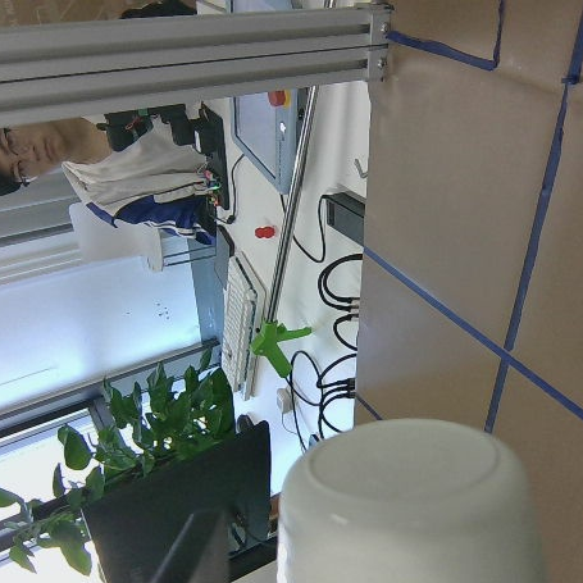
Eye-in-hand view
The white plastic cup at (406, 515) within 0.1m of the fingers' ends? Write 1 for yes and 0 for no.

1

